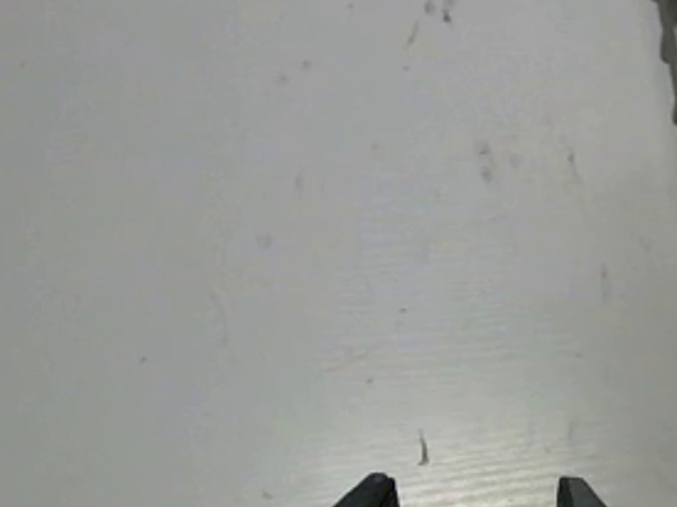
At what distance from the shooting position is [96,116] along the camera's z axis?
50.4 centimetres

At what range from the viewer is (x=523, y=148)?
441 millimetres

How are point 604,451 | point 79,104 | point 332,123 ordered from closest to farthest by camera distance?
point 604,451, point 332,123, point 79,104

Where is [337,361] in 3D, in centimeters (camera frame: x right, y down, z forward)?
(0.0, 4.8, 42.9)

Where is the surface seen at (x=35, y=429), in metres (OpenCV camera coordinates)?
(-0.135, 0.081, 0.456)

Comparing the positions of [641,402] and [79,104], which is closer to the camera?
[641,402]

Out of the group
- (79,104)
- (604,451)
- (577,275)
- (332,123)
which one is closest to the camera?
(604,451)

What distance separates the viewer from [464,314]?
0.421m

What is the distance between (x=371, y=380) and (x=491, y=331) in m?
0.057

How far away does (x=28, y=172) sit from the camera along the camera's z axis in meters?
0.503

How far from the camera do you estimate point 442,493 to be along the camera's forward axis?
1.301ft

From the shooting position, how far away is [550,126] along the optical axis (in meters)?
0.441

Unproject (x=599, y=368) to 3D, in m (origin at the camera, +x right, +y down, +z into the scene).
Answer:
(0.111, 0.048, 0.397)

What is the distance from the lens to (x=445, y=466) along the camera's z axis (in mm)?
400

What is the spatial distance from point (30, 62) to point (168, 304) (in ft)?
0.501

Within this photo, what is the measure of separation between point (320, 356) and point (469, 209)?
9.4 cm

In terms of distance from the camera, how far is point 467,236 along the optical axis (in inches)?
17.06

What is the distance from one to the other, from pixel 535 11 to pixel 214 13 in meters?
0.158

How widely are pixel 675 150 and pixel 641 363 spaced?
10.0 centimetres

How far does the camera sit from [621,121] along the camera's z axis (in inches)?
17.05

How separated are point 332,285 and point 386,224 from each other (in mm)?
37

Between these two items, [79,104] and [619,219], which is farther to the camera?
[79,104]

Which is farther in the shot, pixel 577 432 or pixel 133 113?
pixel 133 113
